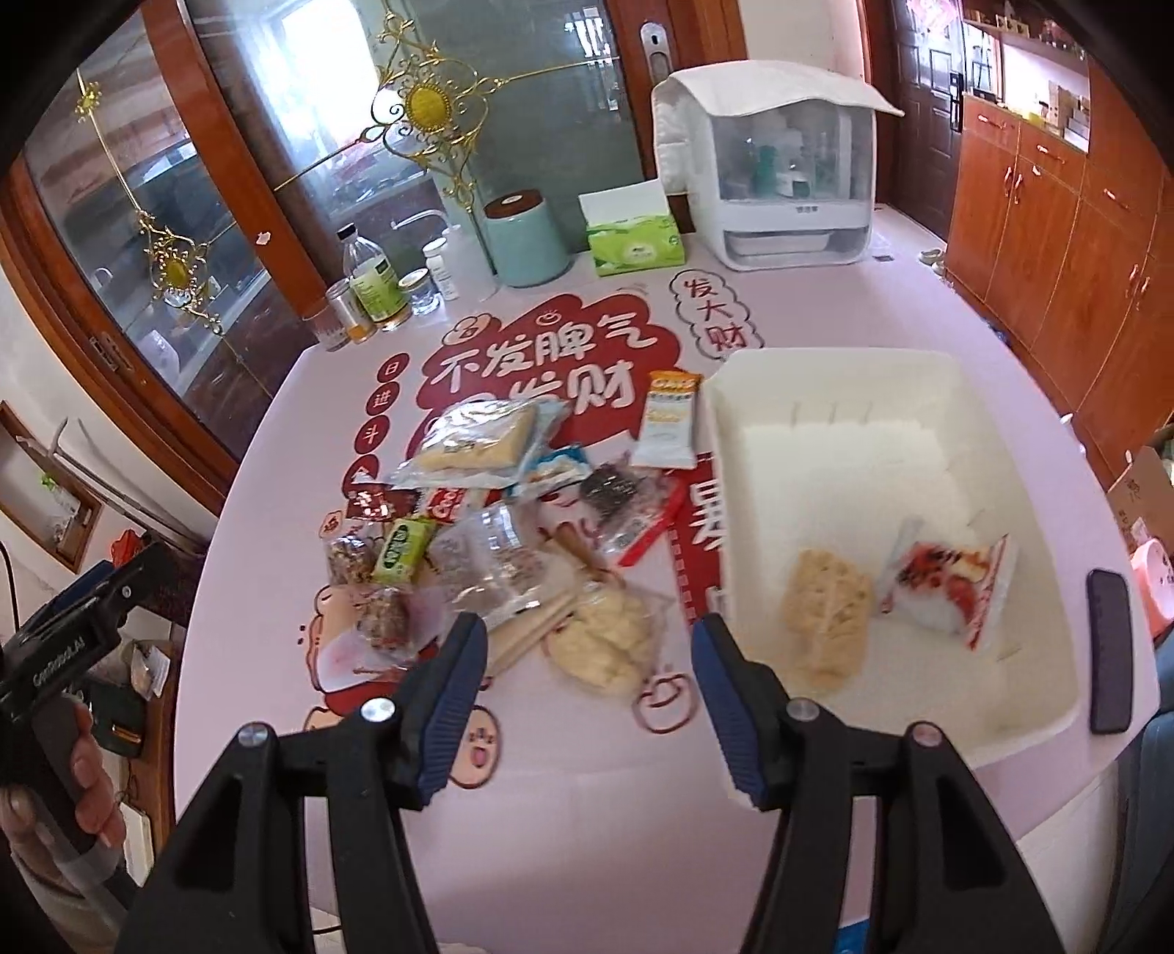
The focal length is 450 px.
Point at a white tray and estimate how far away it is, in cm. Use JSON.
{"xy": [844, 382], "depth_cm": 32.5}
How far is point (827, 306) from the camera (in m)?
0.46
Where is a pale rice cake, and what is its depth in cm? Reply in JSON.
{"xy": [826, 617], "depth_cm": 25.7}
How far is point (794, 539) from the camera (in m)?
0.32
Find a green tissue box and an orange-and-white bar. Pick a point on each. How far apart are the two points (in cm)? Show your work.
Green tissue box: pixel (635, 243), depth ~ 54.0 cm
Orange-and-white bar: pixel (668, 419), depth ~ 38.3 cm
Gap across the image ~ 28.5 cm
Depth gap = 54.0 - 38.3 = 15.7 cm
Distance = sqrt(gap across the image**2 + depth gap**2) = sqrt(28.5**2 + 15.7**2) = 32.5 cm
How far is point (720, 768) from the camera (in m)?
0.25
